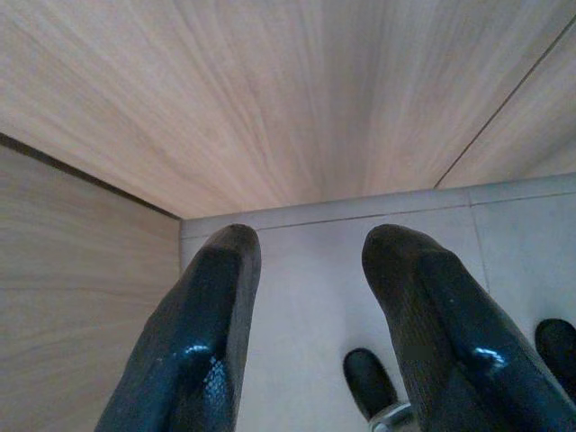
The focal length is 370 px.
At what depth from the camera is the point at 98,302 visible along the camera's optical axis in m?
0.46

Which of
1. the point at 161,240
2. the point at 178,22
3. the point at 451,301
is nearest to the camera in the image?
the point at 451,301

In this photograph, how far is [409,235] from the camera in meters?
0.09

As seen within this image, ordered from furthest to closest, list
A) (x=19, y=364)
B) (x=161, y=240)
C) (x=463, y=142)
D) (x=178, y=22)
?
(x=161, y=240)
(x=463, y=142)
(x=19, y=364)
(x=178, y=22)

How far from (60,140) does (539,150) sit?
595mm

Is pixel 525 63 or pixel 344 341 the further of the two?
pixel 344 341

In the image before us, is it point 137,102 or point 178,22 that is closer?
point 178,22

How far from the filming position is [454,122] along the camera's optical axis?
402 millimetres

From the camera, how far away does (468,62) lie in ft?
0.96

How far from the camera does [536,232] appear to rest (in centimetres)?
65.3

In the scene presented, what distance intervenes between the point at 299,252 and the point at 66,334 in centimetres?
40.6

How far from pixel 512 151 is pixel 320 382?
487mm

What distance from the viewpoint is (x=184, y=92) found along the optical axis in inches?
11.87

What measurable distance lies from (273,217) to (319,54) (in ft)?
1.56

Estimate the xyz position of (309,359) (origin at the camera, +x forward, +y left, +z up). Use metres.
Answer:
(0.665, -0.036, -0.264)

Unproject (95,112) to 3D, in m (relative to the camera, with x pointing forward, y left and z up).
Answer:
(0.322, 0.171, 0.090)

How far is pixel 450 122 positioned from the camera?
401 mm

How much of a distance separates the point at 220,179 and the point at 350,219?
28.2 cm

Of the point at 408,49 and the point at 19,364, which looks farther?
the point at 19,364

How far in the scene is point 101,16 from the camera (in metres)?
0.22

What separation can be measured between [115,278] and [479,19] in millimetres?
492

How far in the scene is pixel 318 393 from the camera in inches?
25.64

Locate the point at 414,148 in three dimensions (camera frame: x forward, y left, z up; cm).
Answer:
(46.5, -15.9, 8.5)
